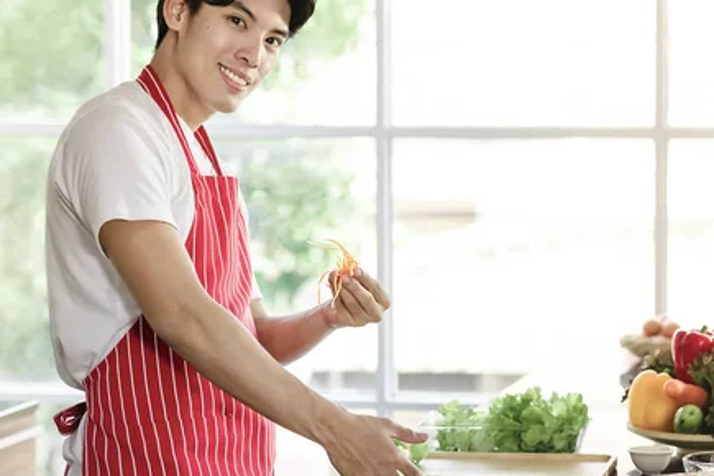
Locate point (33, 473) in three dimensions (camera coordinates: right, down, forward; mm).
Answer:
(-936, 682, 4437)

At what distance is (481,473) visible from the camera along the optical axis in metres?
2.32

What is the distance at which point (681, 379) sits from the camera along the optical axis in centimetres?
258

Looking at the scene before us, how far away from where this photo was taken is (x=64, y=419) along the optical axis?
2.37m

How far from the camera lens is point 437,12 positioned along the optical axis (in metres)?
5.75

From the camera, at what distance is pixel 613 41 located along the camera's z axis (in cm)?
563

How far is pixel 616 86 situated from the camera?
5637mm

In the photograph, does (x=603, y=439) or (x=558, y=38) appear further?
(x=558, y=38)

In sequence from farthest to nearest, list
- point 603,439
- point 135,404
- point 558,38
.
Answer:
point 558,38
point 603,439
point 135,404

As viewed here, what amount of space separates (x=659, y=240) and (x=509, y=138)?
0.68 meters

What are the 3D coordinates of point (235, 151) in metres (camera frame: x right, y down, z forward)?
(-0.47, -0.34, 5.95)

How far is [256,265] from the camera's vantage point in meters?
5.98

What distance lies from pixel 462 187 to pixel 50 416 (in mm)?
1954

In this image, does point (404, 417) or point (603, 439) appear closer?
point (603, 439)

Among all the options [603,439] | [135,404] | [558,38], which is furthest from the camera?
[558,38]

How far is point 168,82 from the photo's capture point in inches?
92.2

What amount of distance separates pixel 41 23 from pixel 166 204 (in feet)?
13.6

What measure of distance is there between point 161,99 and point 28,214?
13.1 feet

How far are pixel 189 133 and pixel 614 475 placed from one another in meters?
0.85

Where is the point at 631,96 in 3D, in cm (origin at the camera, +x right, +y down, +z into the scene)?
(102, -53, 563)

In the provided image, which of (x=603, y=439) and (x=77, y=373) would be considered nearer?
(x=77, y=373)

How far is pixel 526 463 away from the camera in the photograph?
2369 millimetres

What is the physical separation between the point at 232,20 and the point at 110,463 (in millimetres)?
684
